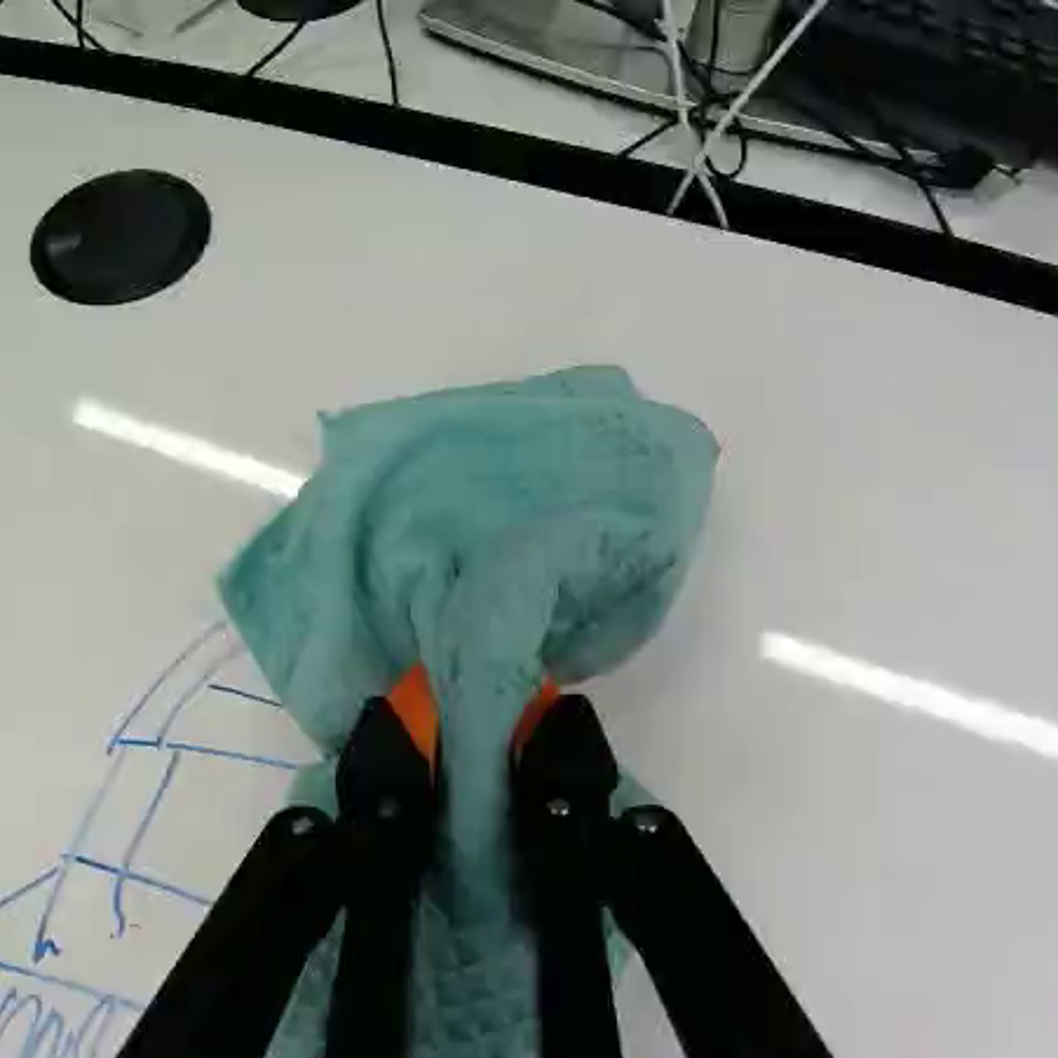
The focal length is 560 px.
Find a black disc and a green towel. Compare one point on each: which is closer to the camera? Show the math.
Black disc: pixel (127, 233), depth ~ 27.9 cm
Green towel: pixel (550, 561), depth ~ 14.0 cm
Comparison: 14.0 < 27.9
Closer: green towel
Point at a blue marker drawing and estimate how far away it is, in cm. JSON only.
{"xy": [17, 1007], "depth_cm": 17.6}
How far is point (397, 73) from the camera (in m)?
0.307
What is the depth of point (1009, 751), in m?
0.200
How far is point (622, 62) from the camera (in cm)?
29.6
